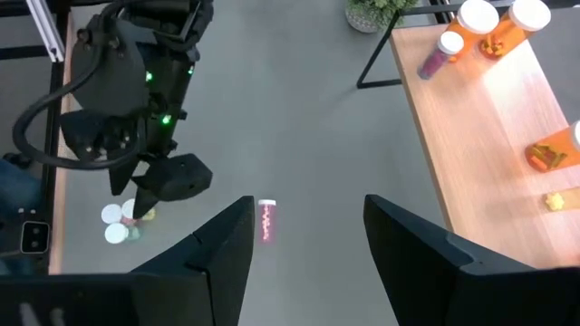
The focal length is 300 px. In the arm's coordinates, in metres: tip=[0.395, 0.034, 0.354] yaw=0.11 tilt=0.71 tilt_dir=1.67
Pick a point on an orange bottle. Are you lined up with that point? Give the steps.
Orange bottle: pixel (474, 23)
Going straight down, the gripper lands at: (292, 255)
Error right in the picture ~ 0.203 m
Error up in the picture ~ 0.242 m
Picture right, in the arm's axes = (cos(yaw), sin(yaw)) = (cos(0.11), sin(0.11)) = (0.994, 0.110)
Picture up, in the arm's axes = (-sin(yaw), cos(yaw)) = (-0.110, 0.994)
Move = error right * picture right + error up * picture up = 0.203 * (0.994, 0.110) + 0.242 * (-0.110, 0.994) = (0.175, 0.263) m
Goal = tip + move = (0.395, 0.034) + (0.175, 0.263) = (0.570, 0.297) m
Distance to move = sqrt(0.175**2 + 0.263**2) = 0.316 m
Lined up (within 0.02 m)? 0.316 >= 0.02, so no
